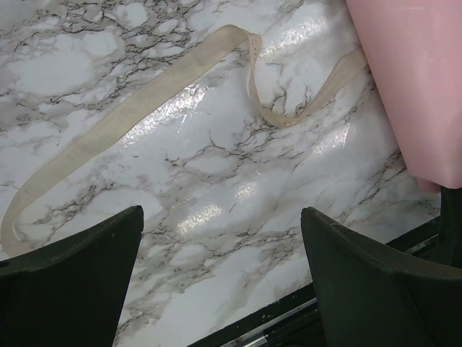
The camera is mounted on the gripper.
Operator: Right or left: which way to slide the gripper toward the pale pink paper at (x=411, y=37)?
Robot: right
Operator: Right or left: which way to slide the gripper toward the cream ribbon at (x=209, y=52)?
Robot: left
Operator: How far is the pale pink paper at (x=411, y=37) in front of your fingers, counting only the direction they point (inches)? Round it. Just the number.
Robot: 7
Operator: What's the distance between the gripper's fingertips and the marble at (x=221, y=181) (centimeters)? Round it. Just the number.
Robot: 17
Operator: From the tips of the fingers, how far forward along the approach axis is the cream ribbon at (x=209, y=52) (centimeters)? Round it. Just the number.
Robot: 20
